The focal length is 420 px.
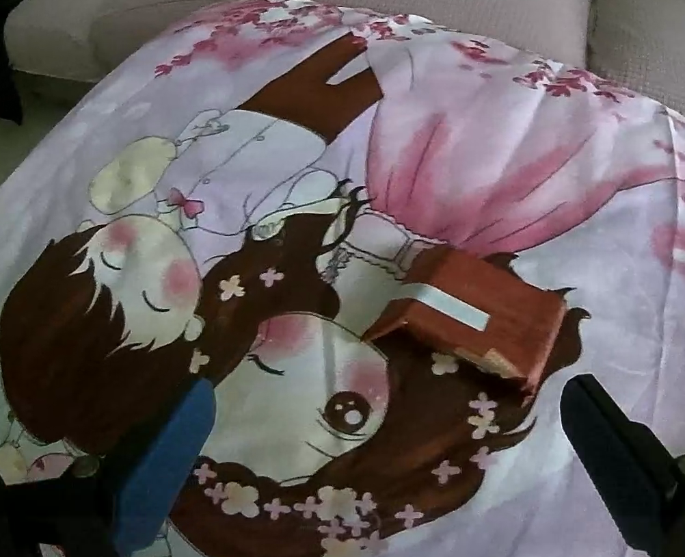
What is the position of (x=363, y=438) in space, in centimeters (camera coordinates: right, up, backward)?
(0.8, -6.8, -17.1)

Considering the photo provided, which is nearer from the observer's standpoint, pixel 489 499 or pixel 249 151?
pixel 489 499

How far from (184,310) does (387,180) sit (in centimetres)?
12.9

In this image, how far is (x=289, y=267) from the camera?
0.689ft

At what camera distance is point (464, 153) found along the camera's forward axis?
23.1 cm

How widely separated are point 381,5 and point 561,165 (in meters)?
0.266

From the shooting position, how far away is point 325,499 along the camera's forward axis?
0.160 metres

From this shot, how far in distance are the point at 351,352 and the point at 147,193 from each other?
0.518 ft

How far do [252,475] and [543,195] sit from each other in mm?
209

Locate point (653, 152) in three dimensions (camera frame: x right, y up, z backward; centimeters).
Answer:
(21.3, 8.6, -22.1)

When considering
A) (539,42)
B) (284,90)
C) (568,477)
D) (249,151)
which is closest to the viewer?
(568,477)

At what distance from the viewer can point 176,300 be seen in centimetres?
20.8

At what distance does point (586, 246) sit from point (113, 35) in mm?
746

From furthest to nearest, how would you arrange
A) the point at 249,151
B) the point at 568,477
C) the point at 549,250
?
1. the point at 249,151
2. the point at 549,250
3. the point at 568,477

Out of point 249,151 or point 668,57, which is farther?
point 668,57

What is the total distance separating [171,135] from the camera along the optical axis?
0.259 metres

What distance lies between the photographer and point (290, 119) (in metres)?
0.253

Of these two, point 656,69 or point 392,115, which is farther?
point 656,69

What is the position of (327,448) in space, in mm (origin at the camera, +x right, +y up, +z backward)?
(-7, -73, -170)

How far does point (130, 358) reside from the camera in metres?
0.195

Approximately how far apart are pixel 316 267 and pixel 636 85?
0.347 meters

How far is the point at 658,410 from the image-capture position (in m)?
0.152

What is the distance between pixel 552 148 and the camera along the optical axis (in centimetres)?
22.9
